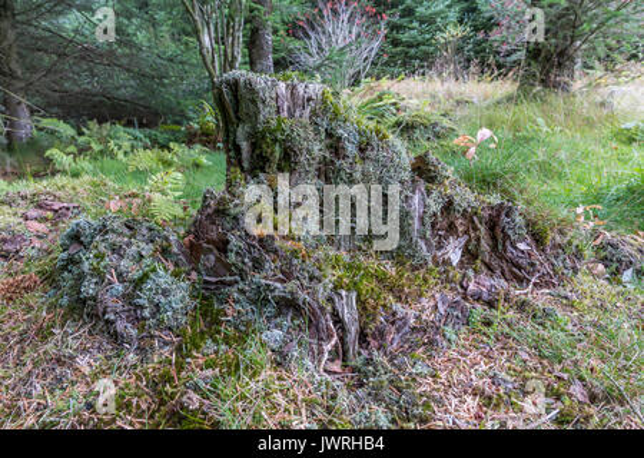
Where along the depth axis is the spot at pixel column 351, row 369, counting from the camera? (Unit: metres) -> 0.819 meters
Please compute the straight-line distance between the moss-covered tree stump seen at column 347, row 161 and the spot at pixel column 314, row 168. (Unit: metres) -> 0.089 meters
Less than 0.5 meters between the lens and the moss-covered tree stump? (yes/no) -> no
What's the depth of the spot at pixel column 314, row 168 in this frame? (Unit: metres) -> 1.009 meters
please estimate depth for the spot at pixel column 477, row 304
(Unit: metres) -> 1.015 meters
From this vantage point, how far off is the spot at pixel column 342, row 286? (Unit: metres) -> 0.895 meters
